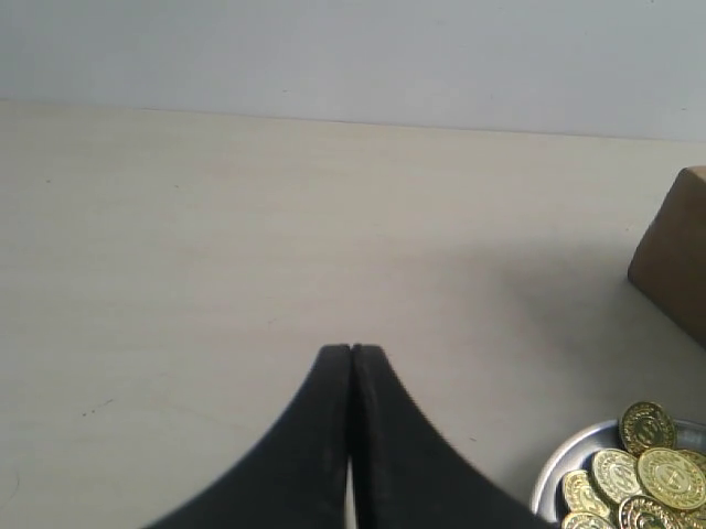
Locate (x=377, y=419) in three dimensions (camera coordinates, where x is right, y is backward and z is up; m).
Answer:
(0.004, -0.085, -0.028)

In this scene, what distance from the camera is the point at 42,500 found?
265 millimetres

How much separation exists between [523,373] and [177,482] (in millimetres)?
221

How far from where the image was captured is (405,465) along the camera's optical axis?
0.072m

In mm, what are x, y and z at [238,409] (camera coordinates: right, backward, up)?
(-65, -317, -98)

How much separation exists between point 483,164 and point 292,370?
0.367 meters

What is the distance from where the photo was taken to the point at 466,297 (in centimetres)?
41.8

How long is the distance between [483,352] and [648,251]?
6.60 inches

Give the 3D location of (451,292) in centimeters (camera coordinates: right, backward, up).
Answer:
(7.8, -42.1, -4.1)

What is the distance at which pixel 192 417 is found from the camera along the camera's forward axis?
310mm

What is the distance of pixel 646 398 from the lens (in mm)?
351

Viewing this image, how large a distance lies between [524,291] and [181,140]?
39.0 cm

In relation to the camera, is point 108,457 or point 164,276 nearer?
point 108,457

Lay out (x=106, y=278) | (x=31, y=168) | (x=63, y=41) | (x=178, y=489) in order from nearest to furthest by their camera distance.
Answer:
(x=178, y=489) → (x=106, y=278) → (x=31, y=168) → (x=63, y=41)

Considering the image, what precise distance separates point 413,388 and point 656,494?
138mm

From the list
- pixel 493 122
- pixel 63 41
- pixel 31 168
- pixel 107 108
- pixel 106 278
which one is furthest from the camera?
pixel 493 122

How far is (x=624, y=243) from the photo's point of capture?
0.501 m

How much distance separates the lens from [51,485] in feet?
0.889

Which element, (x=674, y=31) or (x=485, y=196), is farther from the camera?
(x=674, y=31)

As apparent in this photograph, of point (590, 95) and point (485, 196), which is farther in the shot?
point (590, 95)

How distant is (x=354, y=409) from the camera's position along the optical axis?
9.8 centimetres

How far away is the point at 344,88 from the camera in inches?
25.53

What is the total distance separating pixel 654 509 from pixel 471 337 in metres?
0.143
